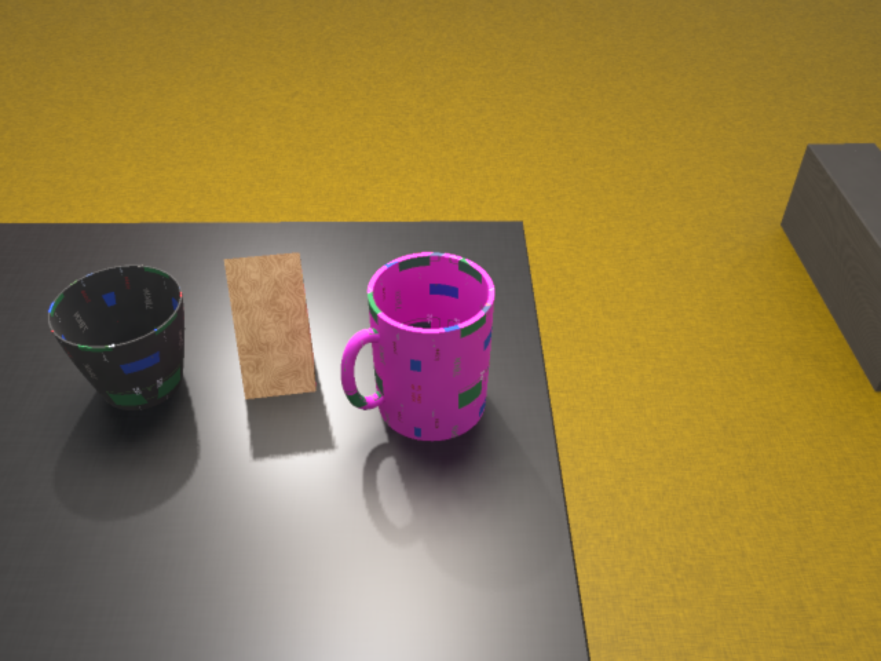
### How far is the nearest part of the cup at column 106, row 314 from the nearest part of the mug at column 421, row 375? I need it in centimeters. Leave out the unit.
13.2

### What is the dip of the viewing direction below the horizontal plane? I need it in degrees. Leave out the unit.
42

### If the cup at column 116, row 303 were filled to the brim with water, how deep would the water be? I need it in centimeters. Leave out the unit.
7.8

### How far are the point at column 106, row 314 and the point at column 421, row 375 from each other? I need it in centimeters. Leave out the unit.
27.3

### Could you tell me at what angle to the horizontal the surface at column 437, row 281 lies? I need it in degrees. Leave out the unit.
90

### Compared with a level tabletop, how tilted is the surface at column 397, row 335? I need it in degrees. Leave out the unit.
90

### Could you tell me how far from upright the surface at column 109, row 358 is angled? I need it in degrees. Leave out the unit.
7

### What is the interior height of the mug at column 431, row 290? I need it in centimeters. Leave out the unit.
10.7

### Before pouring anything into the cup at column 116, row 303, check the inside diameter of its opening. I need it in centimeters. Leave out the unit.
9.3

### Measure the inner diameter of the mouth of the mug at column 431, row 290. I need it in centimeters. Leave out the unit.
8.2

